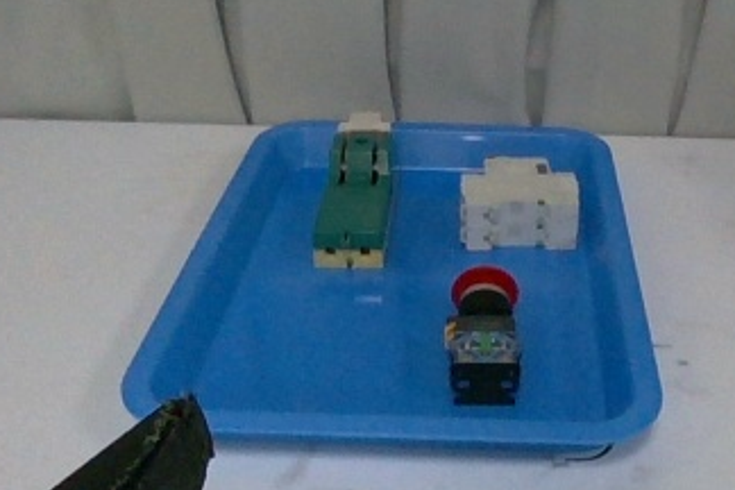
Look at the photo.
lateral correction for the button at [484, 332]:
0.005 metres to the left
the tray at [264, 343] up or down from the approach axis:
down
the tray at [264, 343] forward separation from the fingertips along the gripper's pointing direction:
0.328 metres
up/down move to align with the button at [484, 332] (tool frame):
0.218 metres down
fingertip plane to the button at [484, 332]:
0.301 metres
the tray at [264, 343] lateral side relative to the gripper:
left
